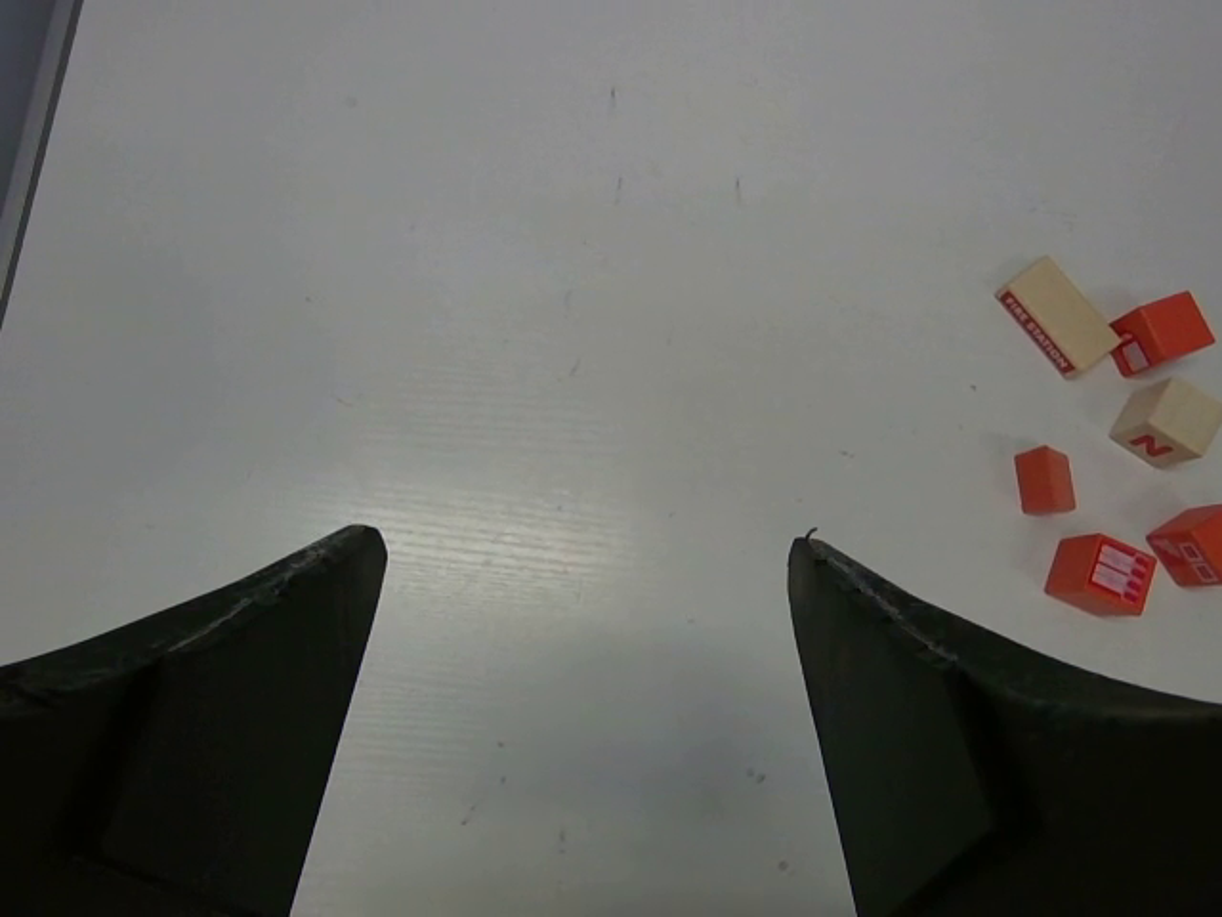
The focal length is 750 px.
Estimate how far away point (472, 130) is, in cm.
40.1
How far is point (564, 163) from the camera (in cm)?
39.9
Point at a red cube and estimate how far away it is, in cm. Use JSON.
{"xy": [1186, 543], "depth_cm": 35.0}
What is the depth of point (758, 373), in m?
0.380
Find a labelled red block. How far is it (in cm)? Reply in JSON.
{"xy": [1100, 574], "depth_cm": 33.8}
